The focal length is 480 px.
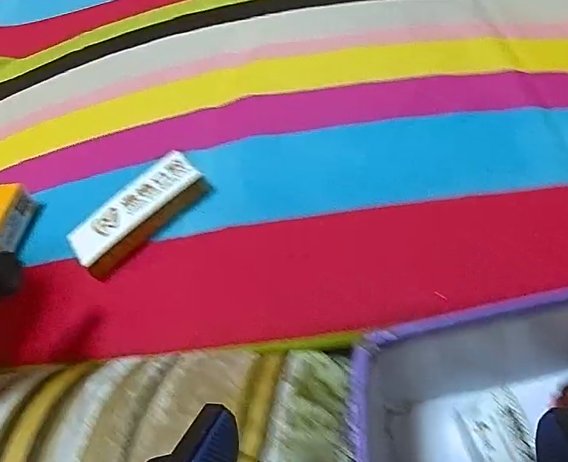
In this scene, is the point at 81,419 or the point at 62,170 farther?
the point at 62,170

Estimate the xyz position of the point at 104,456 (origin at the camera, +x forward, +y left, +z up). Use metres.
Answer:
(0.137, 0.063, -0.071)

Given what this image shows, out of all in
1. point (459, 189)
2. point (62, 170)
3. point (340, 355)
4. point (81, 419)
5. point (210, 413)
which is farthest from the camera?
point (62, 170)

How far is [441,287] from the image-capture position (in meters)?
0.198

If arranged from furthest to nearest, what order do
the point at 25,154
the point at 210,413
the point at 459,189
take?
the point at 25,154, the point at 459,189, the point at 210,413

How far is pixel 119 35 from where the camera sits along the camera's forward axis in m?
0.436

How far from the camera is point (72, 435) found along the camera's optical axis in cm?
14.5

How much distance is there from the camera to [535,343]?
0.670 feet

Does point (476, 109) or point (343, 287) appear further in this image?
point (476, 109)

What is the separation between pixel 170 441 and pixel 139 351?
7.8cm

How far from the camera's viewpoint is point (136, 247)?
0.824 feet

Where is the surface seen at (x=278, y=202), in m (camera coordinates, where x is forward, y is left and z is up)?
(0.247, 0.003, 0.015)

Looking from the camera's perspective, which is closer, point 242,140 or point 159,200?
point 159,200

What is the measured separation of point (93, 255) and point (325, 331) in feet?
0.413

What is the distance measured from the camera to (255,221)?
24.3cm

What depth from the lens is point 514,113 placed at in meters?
0.254

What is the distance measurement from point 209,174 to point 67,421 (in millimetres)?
160

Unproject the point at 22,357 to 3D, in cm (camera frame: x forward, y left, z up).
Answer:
(22.8, 14.7, -6.3)

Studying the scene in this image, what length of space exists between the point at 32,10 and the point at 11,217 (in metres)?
0.404

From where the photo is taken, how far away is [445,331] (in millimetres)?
184

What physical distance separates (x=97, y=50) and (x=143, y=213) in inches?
10.90

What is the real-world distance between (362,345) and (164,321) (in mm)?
96

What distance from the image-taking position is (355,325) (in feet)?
0.647
